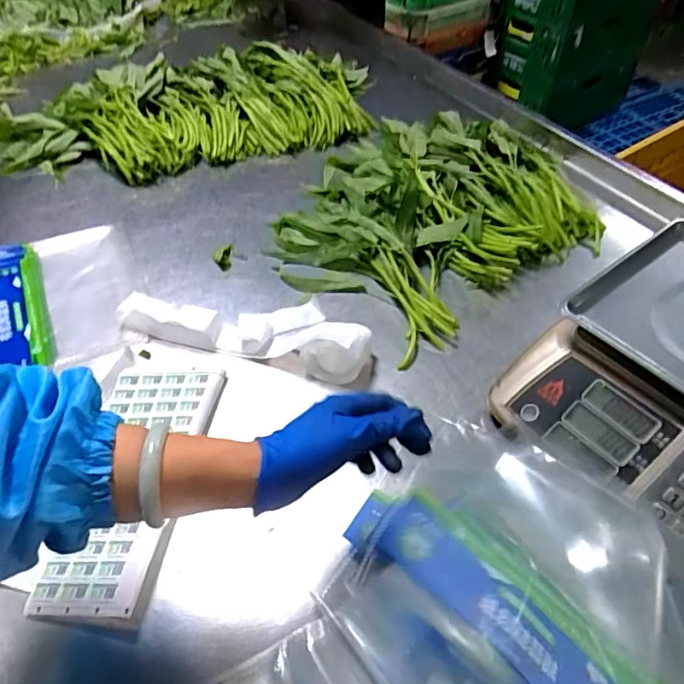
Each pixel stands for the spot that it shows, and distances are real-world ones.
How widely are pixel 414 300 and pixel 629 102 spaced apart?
6.584ft

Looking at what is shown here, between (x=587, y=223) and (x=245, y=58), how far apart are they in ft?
2.35

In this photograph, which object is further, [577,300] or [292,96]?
[292,96]

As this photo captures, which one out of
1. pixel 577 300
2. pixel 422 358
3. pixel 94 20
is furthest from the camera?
pixel 94 20

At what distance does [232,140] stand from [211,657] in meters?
0.85

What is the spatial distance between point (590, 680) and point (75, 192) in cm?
97.9

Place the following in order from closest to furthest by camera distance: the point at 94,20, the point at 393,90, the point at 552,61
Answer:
the point at 393,90 < the point at 94,20 < the point at 552,61

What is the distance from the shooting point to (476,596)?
0.40 metres

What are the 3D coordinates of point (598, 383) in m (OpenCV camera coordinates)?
(0.261, 0.043, 0.549)

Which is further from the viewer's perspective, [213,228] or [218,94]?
[218,94]

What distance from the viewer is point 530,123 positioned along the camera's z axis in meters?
0.99

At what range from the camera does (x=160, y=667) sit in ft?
1.48

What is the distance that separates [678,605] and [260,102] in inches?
39.01

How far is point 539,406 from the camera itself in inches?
22.35

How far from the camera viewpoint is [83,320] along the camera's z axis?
2.431 feet

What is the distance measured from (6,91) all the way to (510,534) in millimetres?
1258

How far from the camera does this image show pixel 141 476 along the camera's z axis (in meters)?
0.36

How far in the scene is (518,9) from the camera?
182.6 cm

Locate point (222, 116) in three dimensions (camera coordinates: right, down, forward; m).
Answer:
(-0.221, -0.416, 1.009)

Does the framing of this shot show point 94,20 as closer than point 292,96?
No

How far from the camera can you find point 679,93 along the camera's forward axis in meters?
2.18

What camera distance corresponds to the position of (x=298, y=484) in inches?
15.42

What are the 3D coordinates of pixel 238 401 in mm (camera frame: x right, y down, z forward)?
(-130, 75, 681)
